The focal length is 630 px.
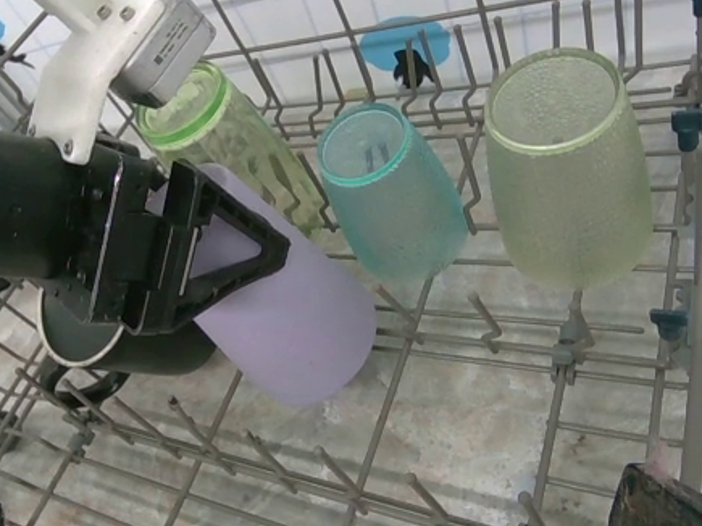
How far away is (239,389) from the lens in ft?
1.471

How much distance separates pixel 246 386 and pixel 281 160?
0.163 meters

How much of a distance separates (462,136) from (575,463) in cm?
29.0

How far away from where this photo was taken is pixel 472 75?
1.933 feet

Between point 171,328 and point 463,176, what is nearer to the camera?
point 171,328

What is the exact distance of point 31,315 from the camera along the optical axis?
0.603m

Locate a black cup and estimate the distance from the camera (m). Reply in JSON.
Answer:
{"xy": [100, 350], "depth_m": 0.356}

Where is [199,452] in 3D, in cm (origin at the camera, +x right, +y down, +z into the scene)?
(-9.6, 12.0, 38.9)

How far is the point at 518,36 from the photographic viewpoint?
1.851ft

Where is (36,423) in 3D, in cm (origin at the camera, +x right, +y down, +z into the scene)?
(-26.0, 13.3, 49.7)

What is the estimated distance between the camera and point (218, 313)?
30.4cm

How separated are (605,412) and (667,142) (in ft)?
0.654

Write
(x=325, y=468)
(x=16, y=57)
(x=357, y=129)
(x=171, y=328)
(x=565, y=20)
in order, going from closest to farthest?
(x=171, y=328)
(x=357, y=129)
(x=325, y=468)
(x=565, y=20)
(x=16, y=57)

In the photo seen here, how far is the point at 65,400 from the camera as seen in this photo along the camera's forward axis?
41.0 cm

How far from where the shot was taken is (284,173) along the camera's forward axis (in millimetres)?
415

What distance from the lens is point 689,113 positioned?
0.291m

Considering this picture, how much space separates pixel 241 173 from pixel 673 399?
0.885 feet

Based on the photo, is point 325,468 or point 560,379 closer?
point 560,379
